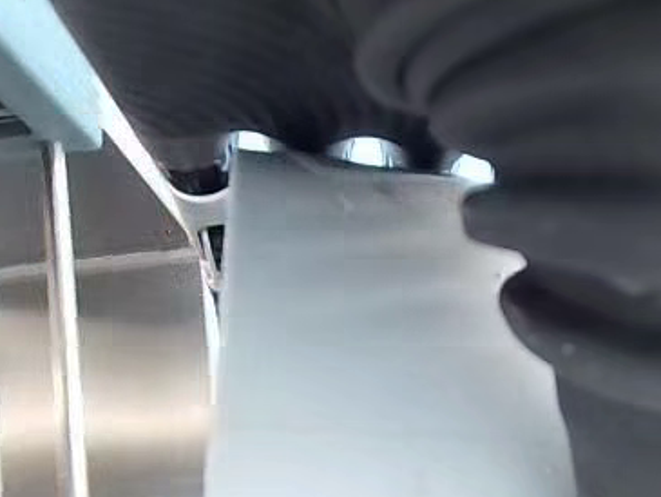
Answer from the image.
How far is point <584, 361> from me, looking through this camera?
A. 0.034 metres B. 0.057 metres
B
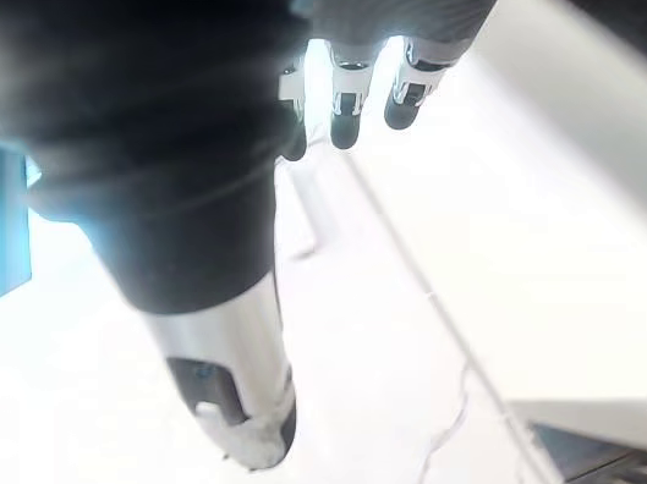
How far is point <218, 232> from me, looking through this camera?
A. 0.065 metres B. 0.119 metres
A
